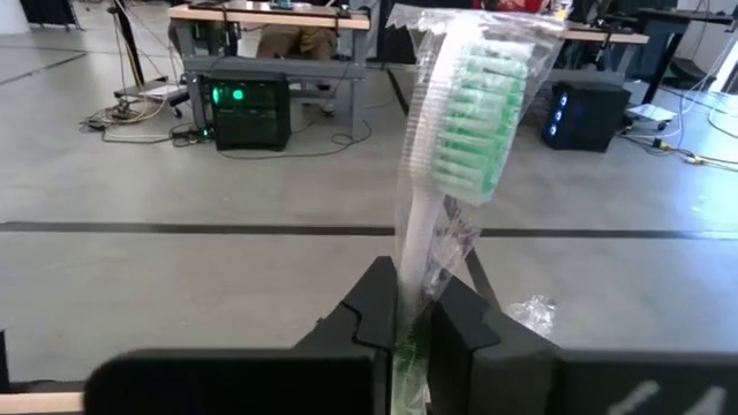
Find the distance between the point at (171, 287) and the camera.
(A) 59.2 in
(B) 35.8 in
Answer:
A
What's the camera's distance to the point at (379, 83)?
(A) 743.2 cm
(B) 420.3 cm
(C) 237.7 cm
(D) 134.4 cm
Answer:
B
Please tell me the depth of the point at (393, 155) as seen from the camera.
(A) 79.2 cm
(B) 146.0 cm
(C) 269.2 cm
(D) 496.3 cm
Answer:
C
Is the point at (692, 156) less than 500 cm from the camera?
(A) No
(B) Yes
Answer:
B
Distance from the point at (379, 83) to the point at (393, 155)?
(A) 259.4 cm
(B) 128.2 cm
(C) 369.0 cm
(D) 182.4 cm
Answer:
D
